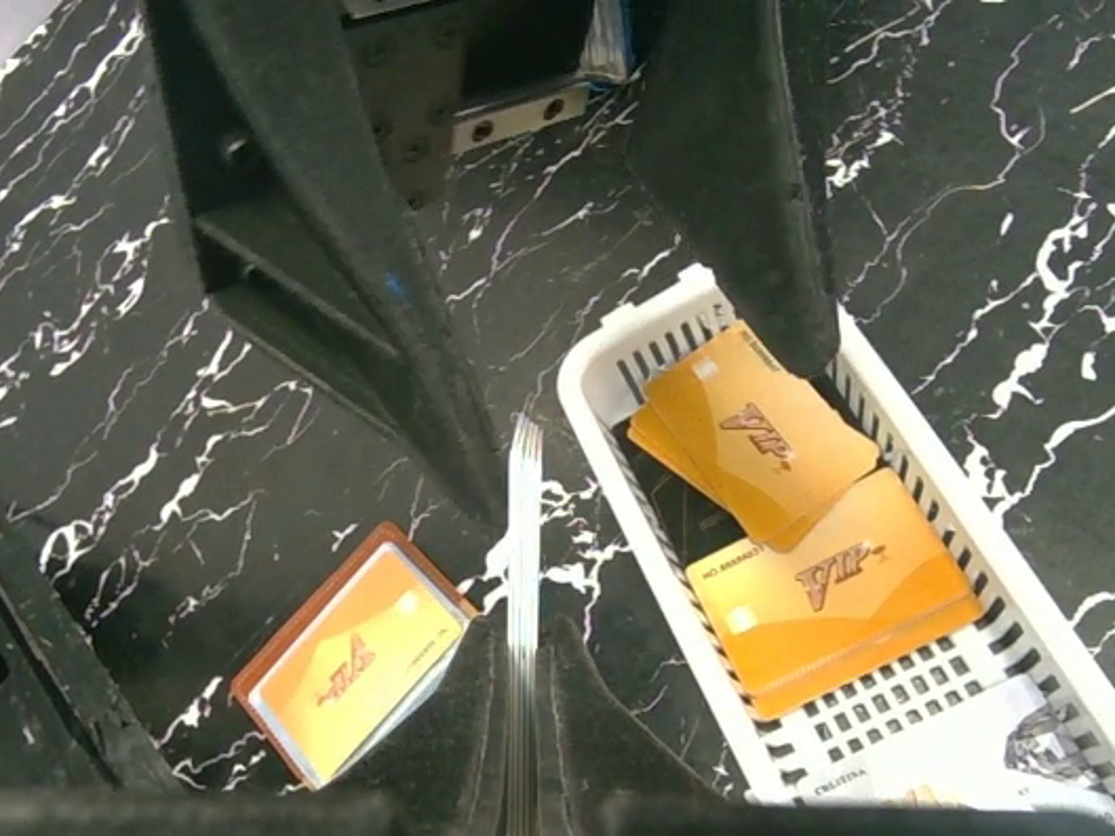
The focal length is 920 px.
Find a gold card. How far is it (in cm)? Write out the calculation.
Location: (816, 609)
Endpoints: (805, 535), (871, 667)
Span in the image = √((871 − 805)² + (667 − 535)²) = 148 px
True span ≈ 5.2 cm
Distance from the camera = focal length × true span ÷ span in the image = 920 × 5.2 ÷ 148 = 32.3 cm
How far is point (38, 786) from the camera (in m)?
0.451
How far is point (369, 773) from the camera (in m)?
0.084
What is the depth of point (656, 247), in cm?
41.6
